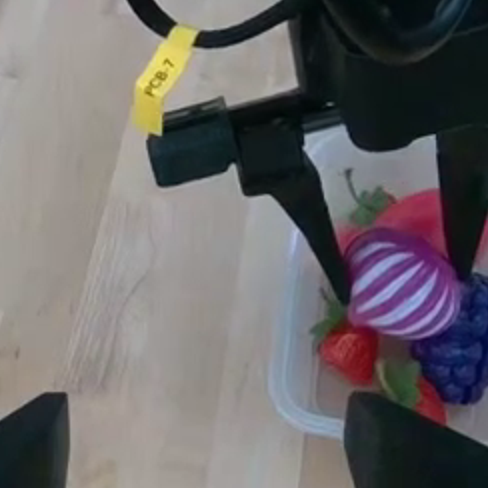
> If the magenta striped ball at pixel x=403, y=305 were pushed sideways toward the image's middle, would it go right or left?
left
> Suppose the photo is turned upside down. Does the magenta striped ball at pixel x=403, y=305 end up nearer the top than the strawberry at pixel x=413, y=387?
no
